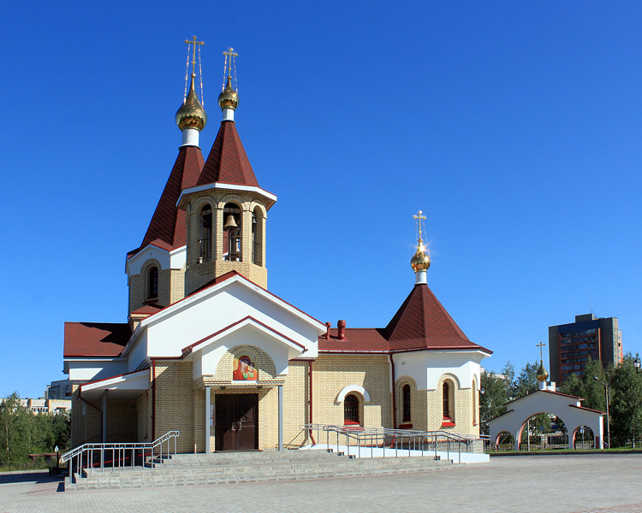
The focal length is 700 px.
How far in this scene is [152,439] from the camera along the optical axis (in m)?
17.0

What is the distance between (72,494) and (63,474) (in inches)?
323

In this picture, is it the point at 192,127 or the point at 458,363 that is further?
the point at 192,127

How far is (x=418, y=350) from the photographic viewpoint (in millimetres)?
20859

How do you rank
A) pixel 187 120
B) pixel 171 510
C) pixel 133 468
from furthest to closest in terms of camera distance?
pixel 187 120 > pixel 133 468 > pixel 171 510

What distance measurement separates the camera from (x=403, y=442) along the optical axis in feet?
66.8

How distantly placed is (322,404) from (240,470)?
6.32 m

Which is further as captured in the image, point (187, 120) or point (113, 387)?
point (187, 120)

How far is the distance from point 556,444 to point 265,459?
3258 centimetres

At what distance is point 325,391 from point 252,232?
5.13m

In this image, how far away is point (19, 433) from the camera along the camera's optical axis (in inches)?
1720

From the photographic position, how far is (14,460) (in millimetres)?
41062

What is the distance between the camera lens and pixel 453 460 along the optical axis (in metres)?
17.3

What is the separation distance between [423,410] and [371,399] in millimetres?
1588

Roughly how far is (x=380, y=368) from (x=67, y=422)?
1488 inches

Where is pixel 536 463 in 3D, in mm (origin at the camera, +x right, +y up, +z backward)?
(5502, -5305, -17891)

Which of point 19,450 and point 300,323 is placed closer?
point 300,323

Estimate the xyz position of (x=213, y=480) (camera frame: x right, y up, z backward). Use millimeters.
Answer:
(-2124, -4443, -13844)

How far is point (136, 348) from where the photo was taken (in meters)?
20.1

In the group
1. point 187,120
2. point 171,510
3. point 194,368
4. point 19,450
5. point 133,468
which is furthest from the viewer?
point 19,450

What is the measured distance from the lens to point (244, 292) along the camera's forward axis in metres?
18.7

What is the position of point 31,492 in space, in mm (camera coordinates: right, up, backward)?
(-5979, -4884, -14445)

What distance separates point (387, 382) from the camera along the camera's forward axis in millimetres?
21281
